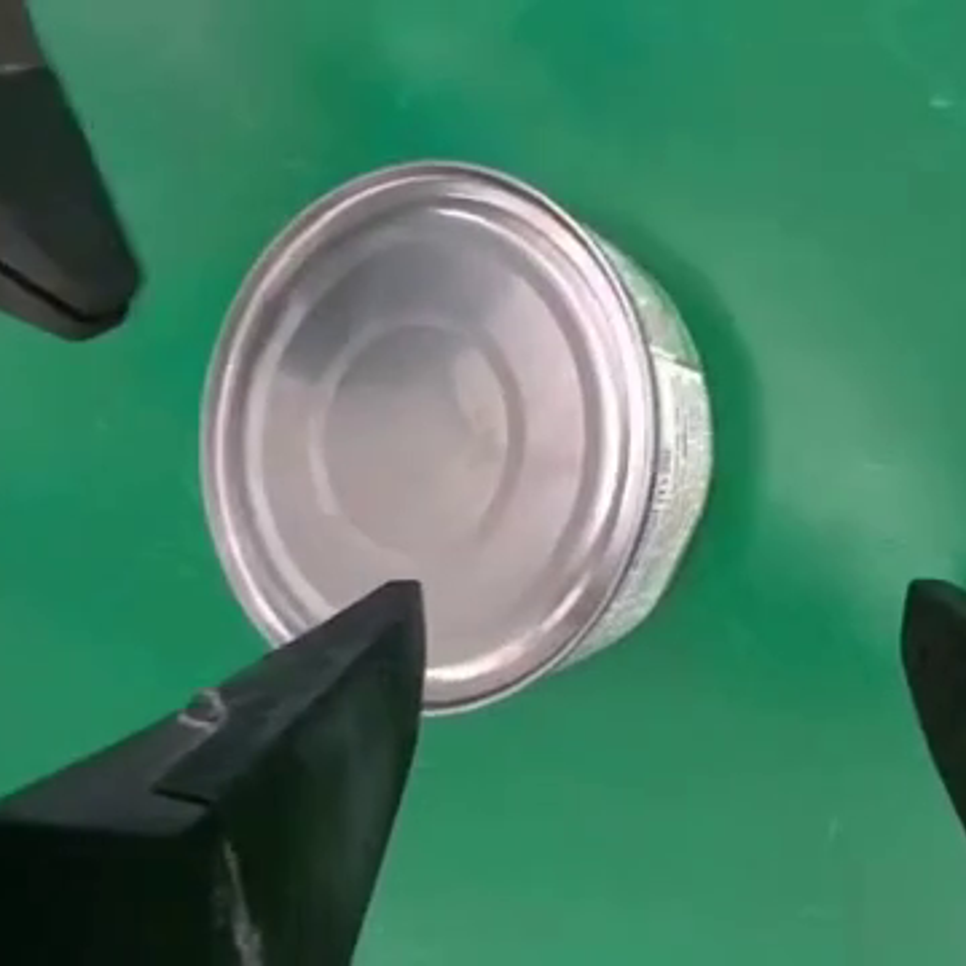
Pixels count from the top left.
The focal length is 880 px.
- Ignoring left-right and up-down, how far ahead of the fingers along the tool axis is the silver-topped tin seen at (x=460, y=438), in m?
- That'd be 0.029 meters.
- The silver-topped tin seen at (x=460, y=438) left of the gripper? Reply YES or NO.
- YES
